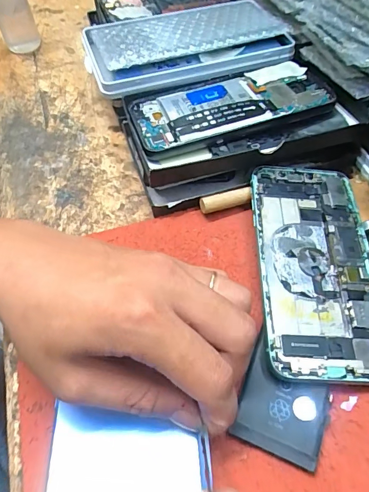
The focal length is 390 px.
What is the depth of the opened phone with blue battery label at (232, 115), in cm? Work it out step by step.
Edges: (138, 136), (328, 87)
Physical size: about 16.0 cm
Apparent size = sqrt((328 - 138)^2 + (136 - 87)^2) = 196 px
Distance from the camera = focal length * physical size / apparent size = 390 * 16.0 / 196 = 31.8 cm
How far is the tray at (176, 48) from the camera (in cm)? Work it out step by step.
Edges: (90, 65), (285, 25)
Physical size: about 18.1 cm
Apparent size = sqrt((285 - 90)^2 + (65 - 25)^2) = 199 px
Distance from the camera = focal length * physical size / apparent size = 390 * 18.1 / 199 = 35.5 cm
